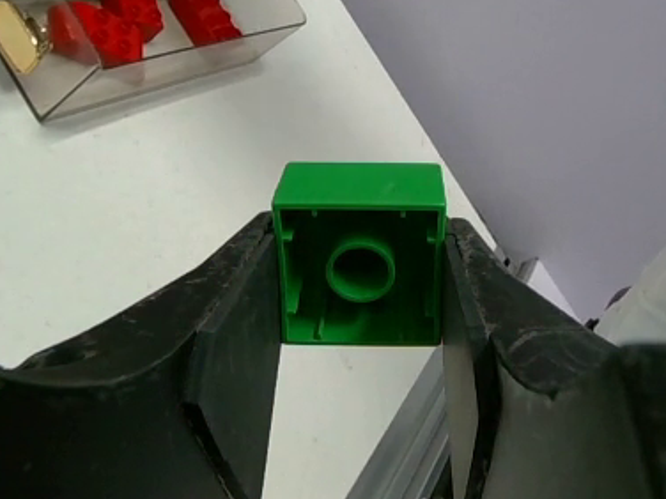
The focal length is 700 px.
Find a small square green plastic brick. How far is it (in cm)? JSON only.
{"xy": [360, 227], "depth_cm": 13.4}
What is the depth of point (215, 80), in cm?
53.5
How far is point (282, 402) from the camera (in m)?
0.440
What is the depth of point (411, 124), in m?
0.753
